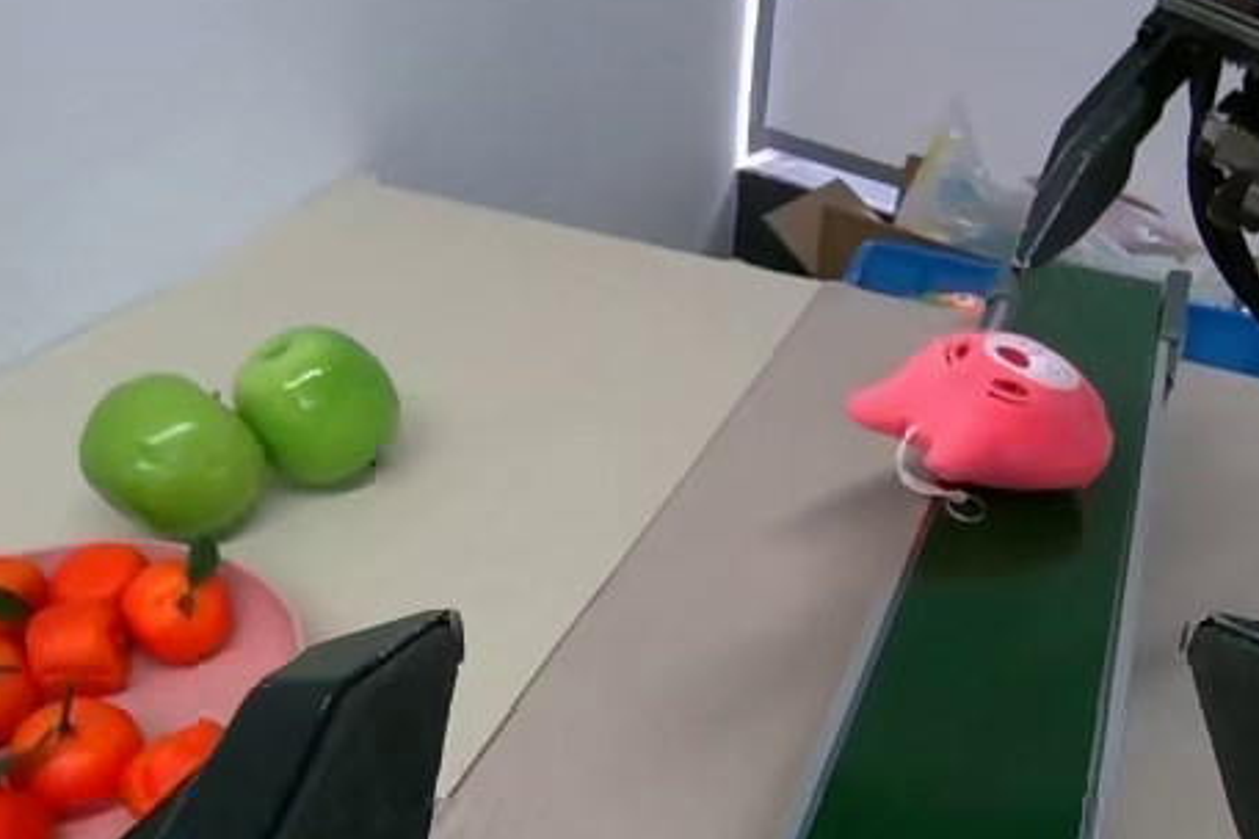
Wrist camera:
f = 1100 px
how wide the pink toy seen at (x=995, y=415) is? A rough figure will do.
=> 6 cm
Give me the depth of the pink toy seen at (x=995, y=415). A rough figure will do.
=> 40 cm
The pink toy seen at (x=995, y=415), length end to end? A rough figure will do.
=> 10 cm
